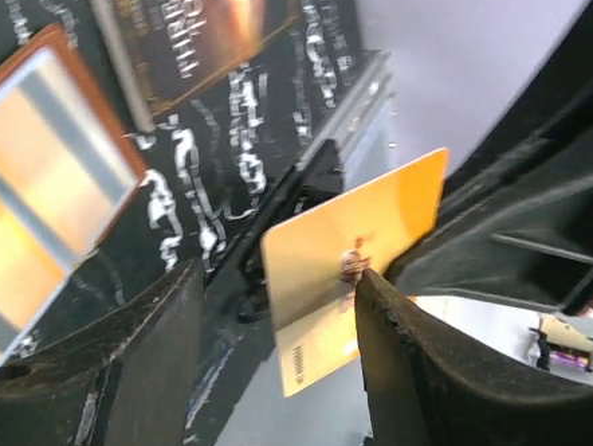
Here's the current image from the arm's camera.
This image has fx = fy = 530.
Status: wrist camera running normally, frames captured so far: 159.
Input: Tell me the distance from the viewpoint to the surface at column 472, row 210. Answer in centimeters. Return JSON.
Output: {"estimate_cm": 15.7}
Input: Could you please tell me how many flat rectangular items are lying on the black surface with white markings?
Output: There are two flat rectangular items lying on it.
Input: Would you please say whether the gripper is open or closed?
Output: The gripper appears to be closed on something thin.
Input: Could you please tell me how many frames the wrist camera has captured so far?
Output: The wrist camera has captured 159 frames so far.
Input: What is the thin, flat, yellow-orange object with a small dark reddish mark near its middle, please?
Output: A yellow-orange card
Input: What is the direct line distance between the gold credit card at column 333, row 288 and the surface at column 187, row 101? Answer in centimeters. Return JSON.
Output: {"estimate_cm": 23.1}
